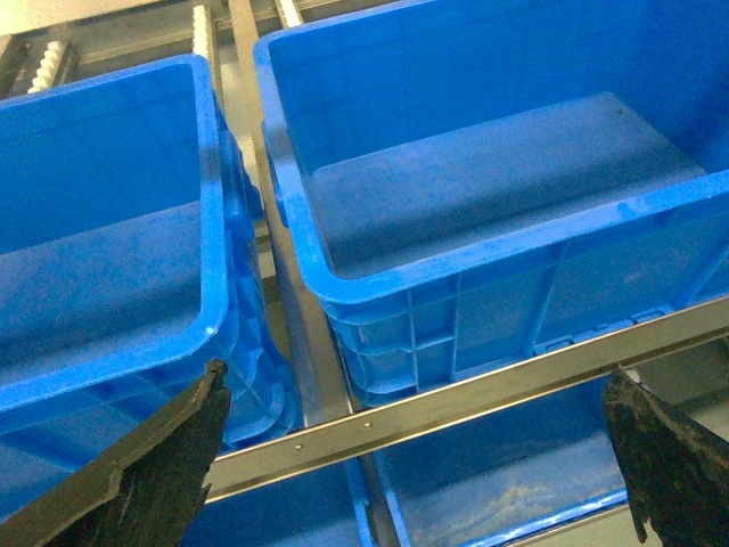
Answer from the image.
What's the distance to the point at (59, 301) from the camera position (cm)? 47.3 centimetres
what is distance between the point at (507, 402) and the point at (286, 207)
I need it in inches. 10.8 inches
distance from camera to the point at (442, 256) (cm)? 23.6 centimetres
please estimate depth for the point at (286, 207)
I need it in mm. 275 millimetres
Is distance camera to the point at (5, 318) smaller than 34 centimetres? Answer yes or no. No
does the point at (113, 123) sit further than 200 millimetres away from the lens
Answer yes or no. Yes
